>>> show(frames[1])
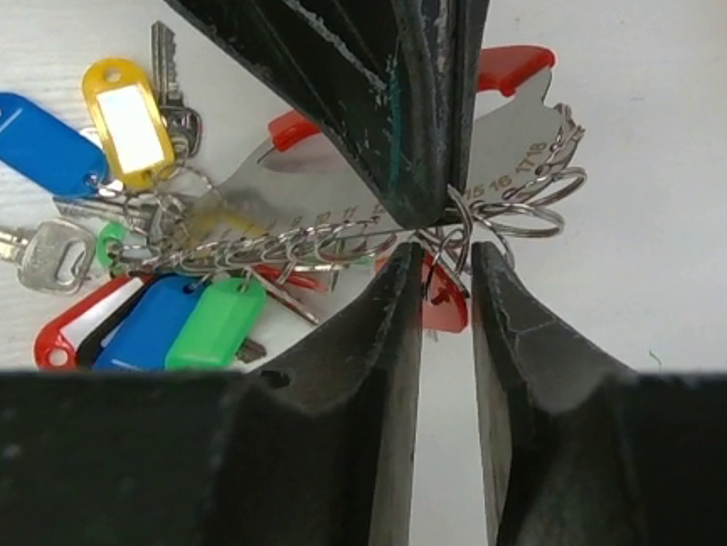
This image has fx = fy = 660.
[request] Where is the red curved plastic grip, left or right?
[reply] right
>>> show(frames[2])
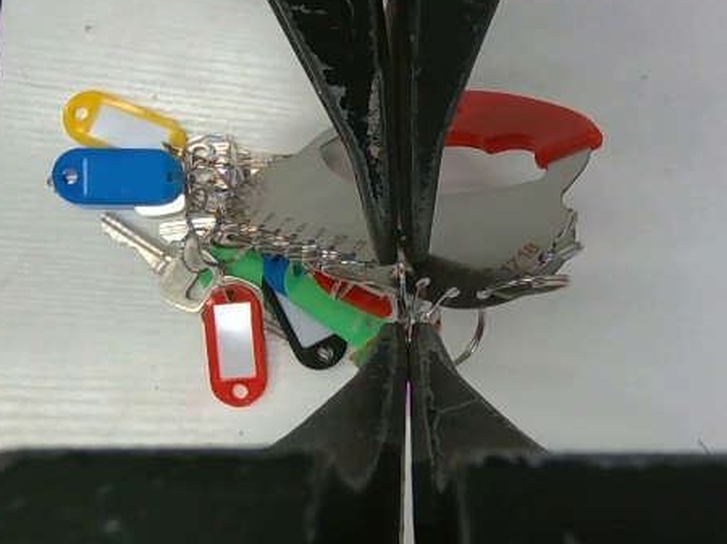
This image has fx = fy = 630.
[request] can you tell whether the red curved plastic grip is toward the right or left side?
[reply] right
